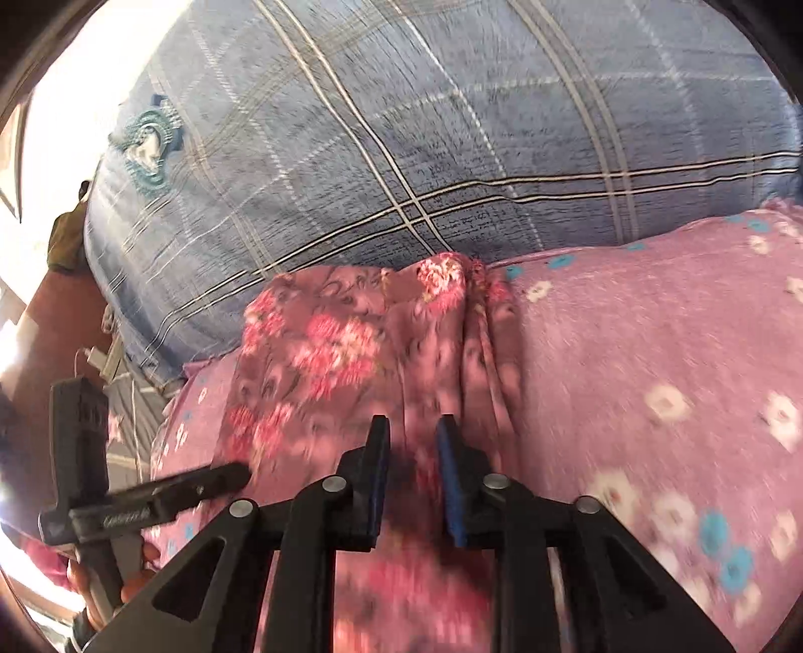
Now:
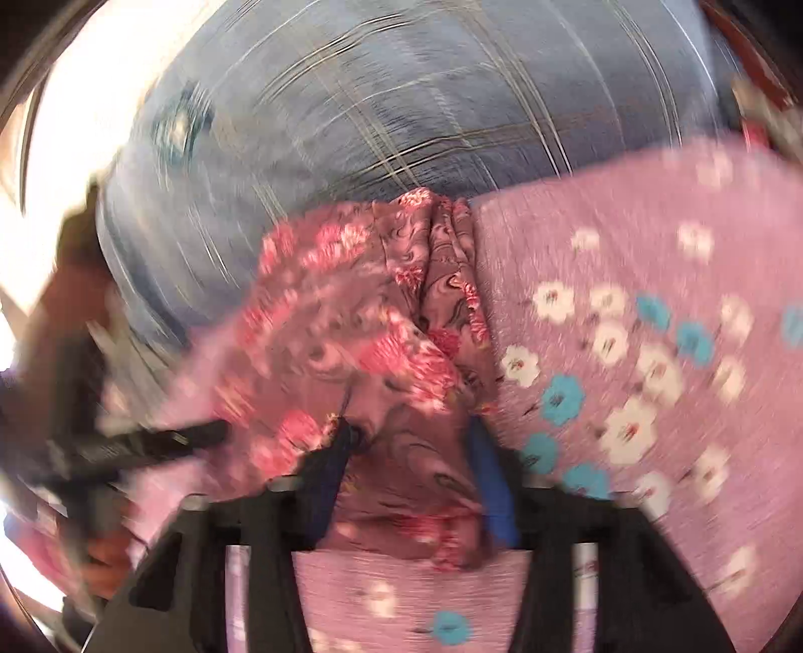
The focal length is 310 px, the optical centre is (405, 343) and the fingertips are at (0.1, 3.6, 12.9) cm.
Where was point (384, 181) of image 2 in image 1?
[397, 233]
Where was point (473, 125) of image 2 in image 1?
[522, 169]
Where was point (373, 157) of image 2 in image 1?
[383, 200]
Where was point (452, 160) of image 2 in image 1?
[490, 212]
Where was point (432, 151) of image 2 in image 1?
[463, 199]
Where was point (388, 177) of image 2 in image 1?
[403, 228]
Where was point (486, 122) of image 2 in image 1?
[541, 167]
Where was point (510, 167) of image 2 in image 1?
[564, 226]
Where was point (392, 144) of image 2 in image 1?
[408, 184]
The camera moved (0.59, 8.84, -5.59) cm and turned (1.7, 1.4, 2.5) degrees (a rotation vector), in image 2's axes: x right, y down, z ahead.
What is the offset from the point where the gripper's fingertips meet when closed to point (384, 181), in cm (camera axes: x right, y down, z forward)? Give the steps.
Same point in image 1: (397, 233)
Lens distortion: too large to triangulate
Estimated depth ~ 28.6 cm
Right of the camera ~ -2.1 cm
Down from the camera ~ -16.5 cm
Offset = (right, down, depth) - fingertips = (-2.1, -16.5, 28.6) - (0.1, 3.6, 12.9) = (-2.2, -20.1, 15.7) cm
Between the fingers? no
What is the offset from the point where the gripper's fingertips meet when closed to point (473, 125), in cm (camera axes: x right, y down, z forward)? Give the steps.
Same point in image 1: (522, 169)
Lens distortion: too large to triangulate
Estimated depth ~ 23.1 cm
Right of the camera ~ 6.3 cm
Down from the camera ~ -20.2 cm
Offset = (right, down, depth) - fingertips = (6.3, -20.2, 23.1) - (0.1, 3.6, 12.9) = (6.2, -23.8, 10.2) cm
Between the fingers? no
